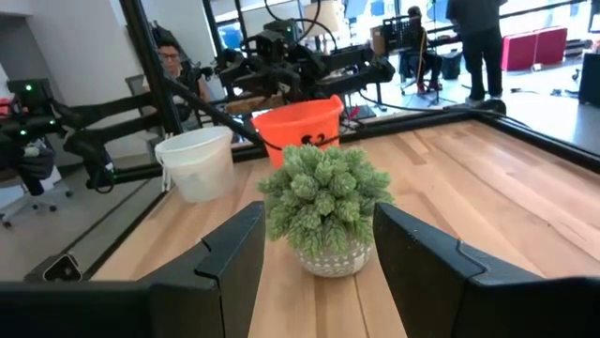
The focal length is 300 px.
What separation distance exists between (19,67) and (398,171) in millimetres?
4758

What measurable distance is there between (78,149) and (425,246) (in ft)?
3.130

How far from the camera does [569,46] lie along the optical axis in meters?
4.232

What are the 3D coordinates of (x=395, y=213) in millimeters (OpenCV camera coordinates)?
(30, 14, 94)

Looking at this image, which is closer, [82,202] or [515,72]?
[82,202]

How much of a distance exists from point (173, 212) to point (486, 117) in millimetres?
703

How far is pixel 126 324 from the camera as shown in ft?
0.111

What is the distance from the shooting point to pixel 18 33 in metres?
3.576

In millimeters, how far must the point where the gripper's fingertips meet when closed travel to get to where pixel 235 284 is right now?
50

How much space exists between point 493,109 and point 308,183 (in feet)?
2.131

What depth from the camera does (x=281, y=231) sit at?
0.312 m

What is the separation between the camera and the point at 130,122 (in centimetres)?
83.9

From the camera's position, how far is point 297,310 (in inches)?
11.22

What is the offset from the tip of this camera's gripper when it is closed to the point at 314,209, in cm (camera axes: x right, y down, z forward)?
(0.5, 2.1, 17.9)

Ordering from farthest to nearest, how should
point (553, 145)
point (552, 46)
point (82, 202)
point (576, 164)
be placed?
point (552, 46) > point (82, 202) > point (553, 145) > point (576, 164)

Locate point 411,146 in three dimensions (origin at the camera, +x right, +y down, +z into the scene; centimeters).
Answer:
(24.3, -4.4, 65.0)

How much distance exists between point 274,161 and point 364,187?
0.281 meters

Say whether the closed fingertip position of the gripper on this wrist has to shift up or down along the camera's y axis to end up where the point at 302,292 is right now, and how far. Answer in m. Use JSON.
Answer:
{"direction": "down", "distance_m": 0.107}

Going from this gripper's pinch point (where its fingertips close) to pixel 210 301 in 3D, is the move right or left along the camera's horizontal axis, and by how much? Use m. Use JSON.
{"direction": "left", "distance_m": 0.026}

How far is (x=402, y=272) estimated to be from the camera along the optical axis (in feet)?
0.282

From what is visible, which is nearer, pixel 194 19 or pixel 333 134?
pixel 333 134

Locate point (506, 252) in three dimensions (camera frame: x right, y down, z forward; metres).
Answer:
(0.223, 0.090, 0.321)

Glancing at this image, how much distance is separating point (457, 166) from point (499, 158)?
7.3 centimetres

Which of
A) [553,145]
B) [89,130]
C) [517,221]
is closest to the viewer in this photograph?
[517,221]

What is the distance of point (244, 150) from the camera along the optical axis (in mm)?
803

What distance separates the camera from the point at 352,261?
31.3 cm
